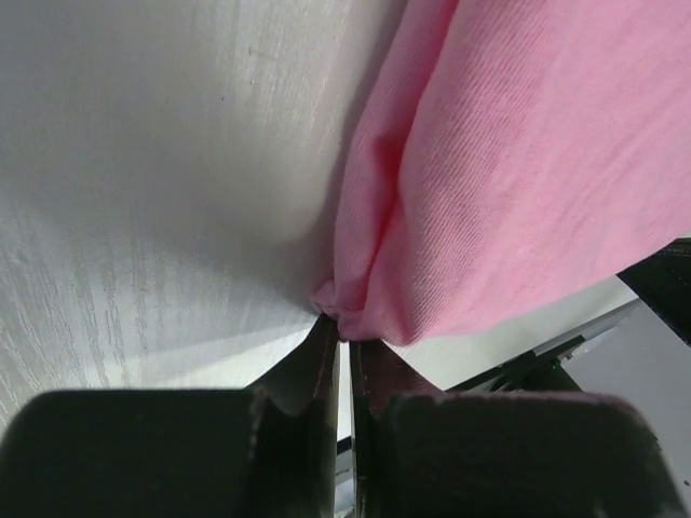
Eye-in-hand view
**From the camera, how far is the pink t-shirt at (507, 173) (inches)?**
approximately 3.7 in

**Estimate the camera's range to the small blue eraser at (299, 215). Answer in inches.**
no small blue eraser in view

